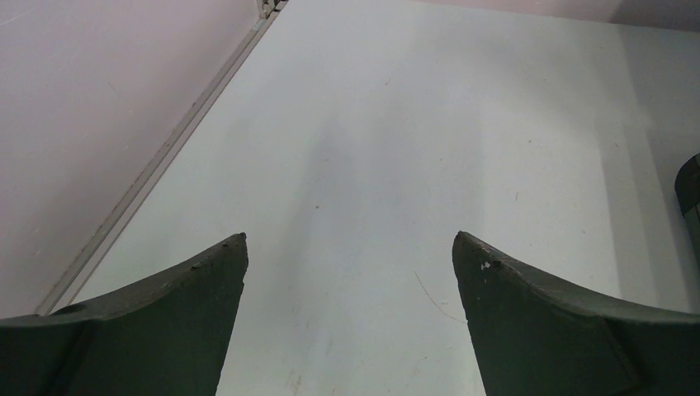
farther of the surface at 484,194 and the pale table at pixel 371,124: the pale table at pixel 371,124
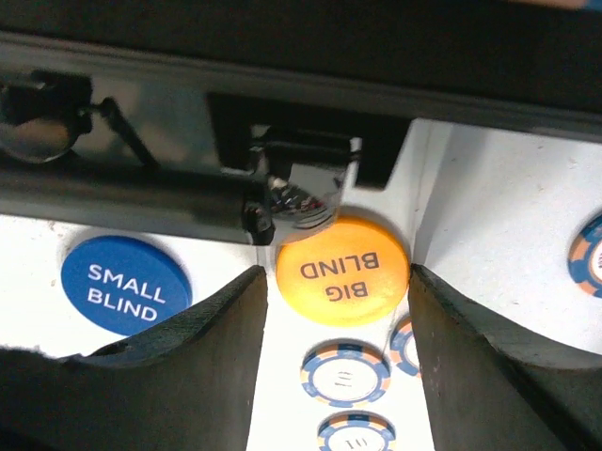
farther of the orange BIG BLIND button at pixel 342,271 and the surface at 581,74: the orange BIG BLIND button at pixel 342,271
